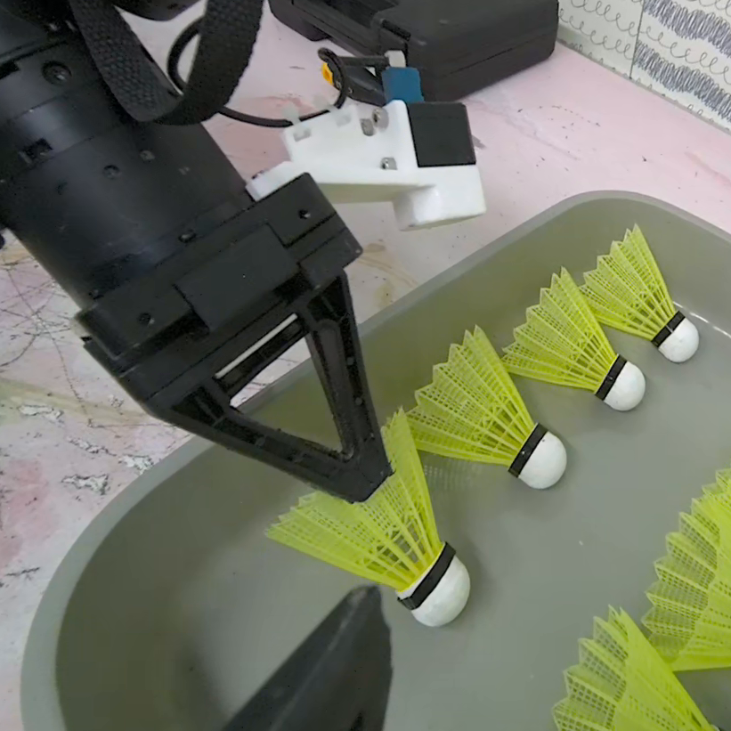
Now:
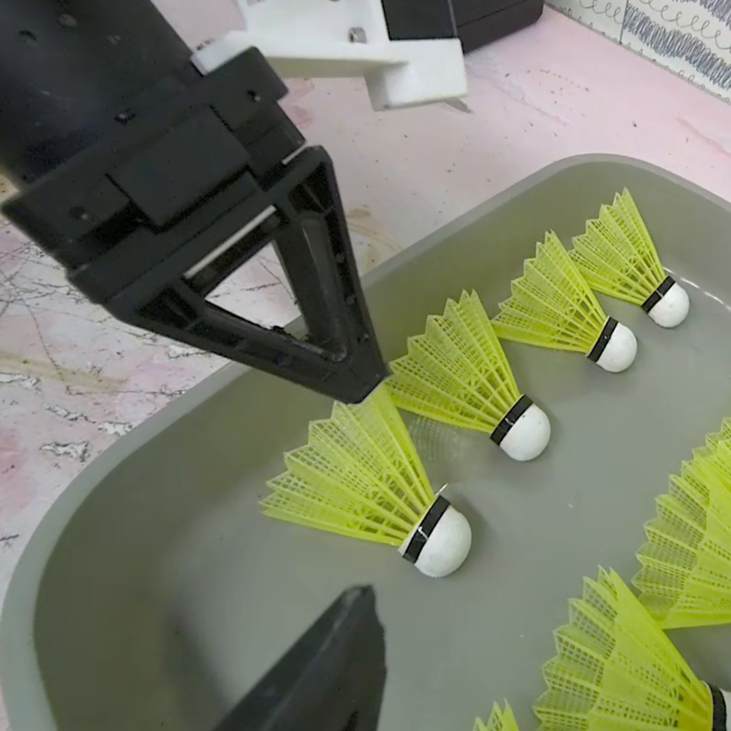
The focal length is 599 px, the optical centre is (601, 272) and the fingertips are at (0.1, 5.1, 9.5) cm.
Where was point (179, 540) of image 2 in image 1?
[195, 575]
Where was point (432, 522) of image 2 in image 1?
[436, 574]
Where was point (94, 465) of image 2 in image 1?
[117, 500]
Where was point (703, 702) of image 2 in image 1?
out of view
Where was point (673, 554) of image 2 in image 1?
[684, 593]
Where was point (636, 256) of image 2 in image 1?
[646, 291]
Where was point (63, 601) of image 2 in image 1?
[84, 636]
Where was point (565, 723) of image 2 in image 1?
out of view
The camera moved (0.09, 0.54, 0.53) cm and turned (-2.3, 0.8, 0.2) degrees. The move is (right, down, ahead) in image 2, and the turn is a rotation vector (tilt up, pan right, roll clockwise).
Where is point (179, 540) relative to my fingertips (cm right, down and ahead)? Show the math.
Same point in image 1: (195, 575)
Lens distortion: small, but non-square pixels can throw off triangulation
Depth by eye ≈ 24.1 cm
Right of the camera ≈ -17.1 cm
Down from the camera ≈ 10.1 cm
Offset = (right, down, depth) - fingertips = (-17.1, 10.1, 24.1) - (0.1, 5.1, 9.5) = (-17.2, 5.0, 14.6) cm
Is that point where the fingertips would close? no
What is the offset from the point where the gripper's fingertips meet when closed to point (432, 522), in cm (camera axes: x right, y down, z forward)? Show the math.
Same point in image 1: (436, 574)
Lens distortion: small, but non-square pixels can throw off triangulation
Depth by eye ≈ 24.6 cm
Right of the camera ≈ -7.0 cm
Down from the camera ≈ 9.6 cm
Offset = (right, down, depth) - fingertips = (-7.0, 9.6, 24.6) - (0.1, 5.1, 9.5) = (-7.1, 4.5, 15.1) cm
Is that point where the fingertips would close? no
